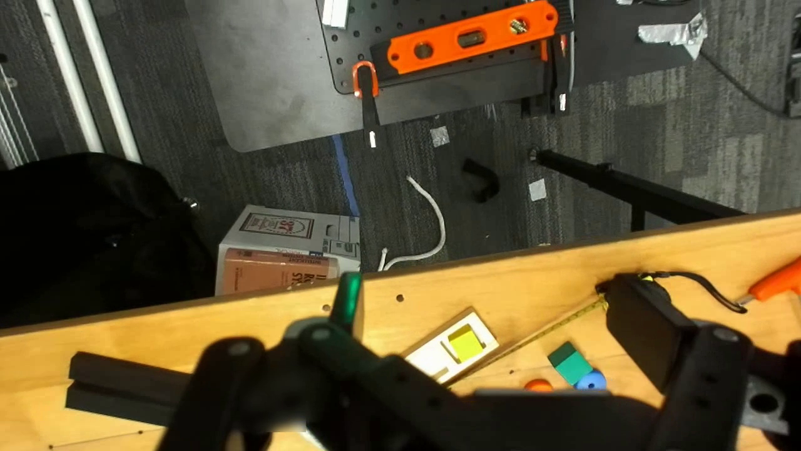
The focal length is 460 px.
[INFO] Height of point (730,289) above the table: 0 mm
